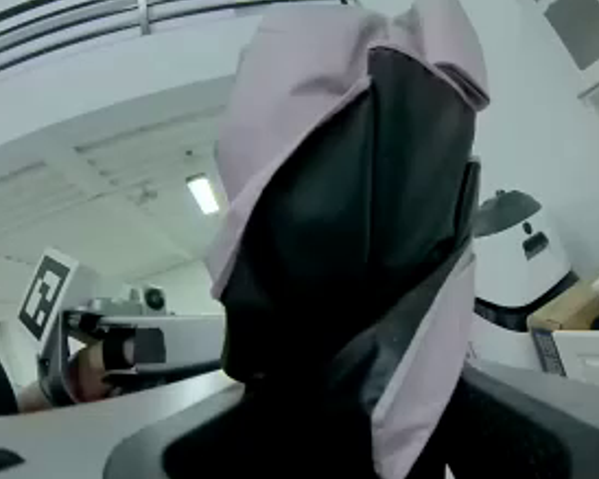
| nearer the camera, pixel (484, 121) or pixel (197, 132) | pixel (484, 121) |
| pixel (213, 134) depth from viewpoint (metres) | 2.85 |
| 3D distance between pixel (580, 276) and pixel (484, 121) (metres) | 0.99 |
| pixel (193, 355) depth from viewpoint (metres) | 0.18 |
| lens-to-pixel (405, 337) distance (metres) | 0.08 |
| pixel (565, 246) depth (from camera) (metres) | 1.32 |
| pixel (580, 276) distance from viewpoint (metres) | 1.28 |
